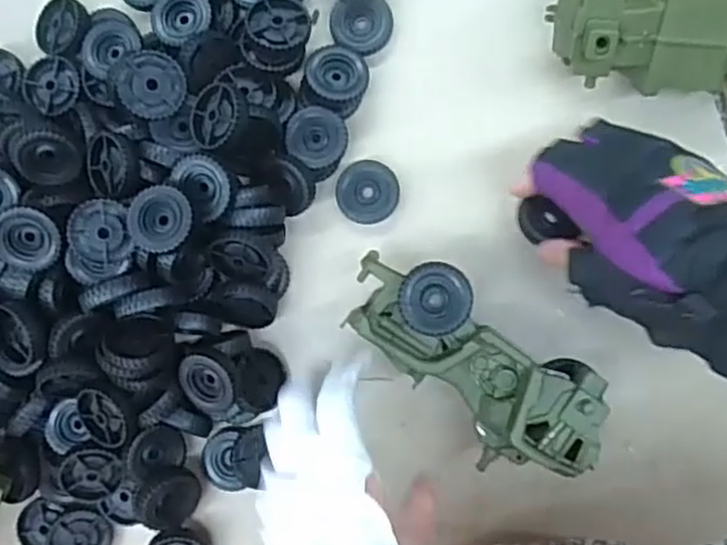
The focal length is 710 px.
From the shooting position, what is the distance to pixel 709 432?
19.51 inches

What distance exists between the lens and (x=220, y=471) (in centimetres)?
51.3

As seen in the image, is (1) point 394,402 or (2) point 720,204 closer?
(2) point 720,204

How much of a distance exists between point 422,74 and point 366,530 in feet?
1.05

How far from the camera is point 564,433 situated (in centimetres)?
43.6

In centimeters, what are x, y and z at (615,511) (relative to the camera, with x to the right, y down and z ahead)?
(17.3, 16.4, 48.7)

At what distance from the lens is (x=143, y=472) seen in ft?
1.61

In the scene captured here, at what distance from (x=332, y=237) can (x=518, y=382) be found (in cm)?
16.6

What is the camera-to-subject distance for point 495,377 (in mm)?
453

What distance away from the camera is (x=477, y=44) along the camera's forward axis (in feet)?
1.69

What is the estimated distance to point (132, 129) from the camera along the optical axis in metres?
0.49

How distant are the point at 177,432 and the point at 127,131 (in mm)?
214

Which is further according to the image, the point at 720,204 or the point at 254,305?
the point at 254,305

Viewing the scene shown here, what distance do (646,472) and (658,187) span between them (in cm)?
21.6

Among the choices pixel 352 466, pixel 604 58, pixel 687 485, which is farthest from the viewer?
pixel 687 485

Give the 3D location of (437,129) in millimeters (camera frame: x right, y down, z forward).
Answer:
(54, -104, 515)

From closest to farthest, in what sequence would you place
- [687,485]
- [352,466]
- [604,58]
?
[352,466], [604,58], [687,485]

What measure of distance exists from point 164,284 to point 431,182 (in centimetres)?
19.9

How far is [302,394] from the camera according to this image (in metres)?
0.39

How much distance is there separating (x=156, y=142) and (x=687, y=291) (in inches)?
13.47

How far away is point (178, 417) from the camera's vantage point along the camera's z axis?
0.49 m

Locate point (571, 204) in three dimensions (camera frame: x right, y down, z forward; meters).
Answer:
(0.117, -0.038, 0.401)

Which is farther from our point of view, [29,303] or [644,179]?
[29,303]
